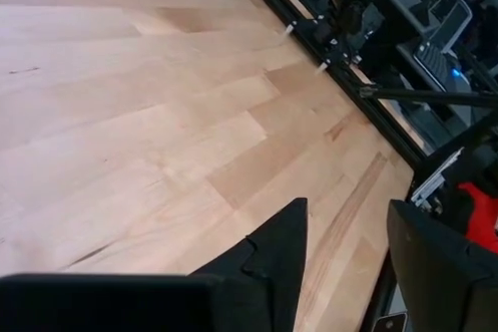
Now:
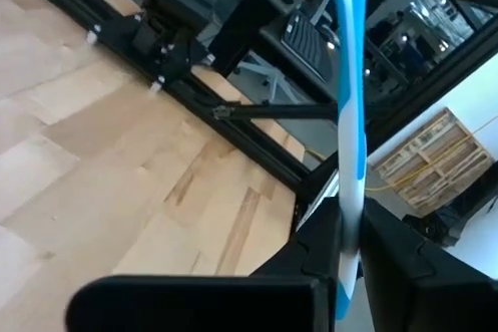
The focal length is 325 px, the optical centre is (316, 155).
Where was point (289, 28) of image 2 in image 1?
[421, 48]
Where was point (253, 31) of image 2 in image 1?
[390, 46]
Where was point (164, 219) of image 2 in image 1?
[324, 145]
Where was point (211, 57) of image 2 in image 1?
[359, 58]
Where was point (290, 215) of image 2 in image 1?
[408, 183]
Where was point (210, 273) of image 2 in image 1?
[349, 191]
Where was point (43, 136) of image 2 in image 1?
[265, 76]
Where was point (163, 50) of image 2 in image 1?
[332, 42]
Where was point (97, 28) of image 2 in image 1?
[294, 23]
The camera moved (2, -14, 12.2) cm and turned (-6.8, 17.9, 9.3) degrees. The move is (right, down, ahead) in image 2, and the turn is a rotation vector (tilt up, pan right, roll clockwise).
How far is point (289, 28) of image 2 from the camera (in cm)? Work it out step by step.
Same point in image 1: (421, 48)
Lens distortion: small
Corrected for the turn = (421, 48) rotated by (6.8, -17.9, -9.3) degrees = (297, 1)
Disparity in y = 1 − 28 = -27 px
Pixels from centre = 1 − 155 = -154 px
Depth = (focal length × move down − pixels from centre × move ahead) ÷ disparity = (325 × (-14) − (-154) × 12.2) ÷ (-27) = (-4550 − (-1878.8)) ÷ (-27) = -2671.2 ÷ (-27) = 98.9 cm
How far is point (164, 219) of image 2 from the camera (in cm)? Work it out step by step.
Same point in image 1: (324, 145)
Lens distortion: small
Corrected for the turn = (324, 145) rotated by (6.8, -17.9, -9.3) degrees = (214, 112)
Disparity in y = 112 − 219 = -107 px
Pixels from centre = 112 − 155 = -43 px
Depth = (focal length × move down − pixels from centre × move ahead) ÷ disparity = (325 × (-14) − (-43) × 12.2) ÷ (-107) = (-4550 − (-524.6)) ÷ (-107) = -4025.4 ÷ (-107) = 37.6 cm
